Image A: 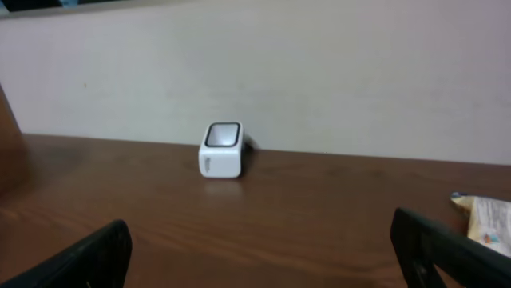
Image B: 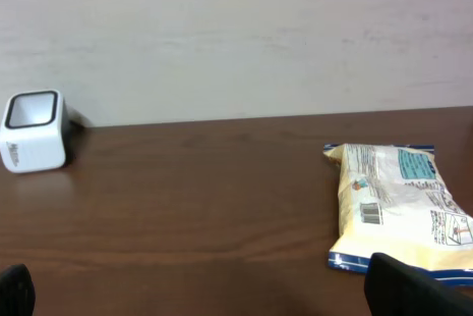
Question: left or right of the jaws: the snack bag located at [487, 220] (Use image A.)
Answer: right

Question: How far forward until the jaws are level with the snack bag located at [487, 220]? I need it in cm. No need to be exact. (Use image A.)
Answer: 20

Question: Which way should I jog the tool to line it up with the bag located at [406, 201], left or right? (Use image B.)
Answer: right

